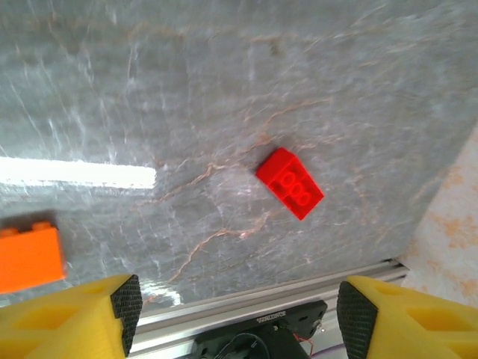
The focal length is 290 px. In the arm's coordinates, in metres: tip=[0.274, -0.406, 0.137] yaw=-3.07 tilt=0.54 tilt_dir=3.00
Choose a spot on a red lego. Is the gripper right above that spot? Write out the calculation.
Red lego: pixel (282, 172)
Where the gripper would land: (140, 147)
Offset right in the image ≈ 0.096 m
Offset up in the image ≈ -0.037 m
Image right, in the arm's axes = (cos(yaw), sin(yaw)) = (cos(-3.07), sin(-3.07)) = (-0.997, -0.072)
Image up, in the arm's axes = (-sin(yaw), cos(yaw)) = (0.072, -0.997)
Move = offset right × image right + offset up × image up = 0.096 × (-0.997, -0.072) + (-0.037) × (0.072, -0.997) = (-0.098, 0.030) m
Target = tip + move = (0.274, -0.406) + (-0.098, 0.030) = (0.176, -0.376) m
Distance to move = √((-0.098)² + 0.030²) = 0.102 m
Lined up (within 0.02 m)? 0.102 ≥ 0.02, so no
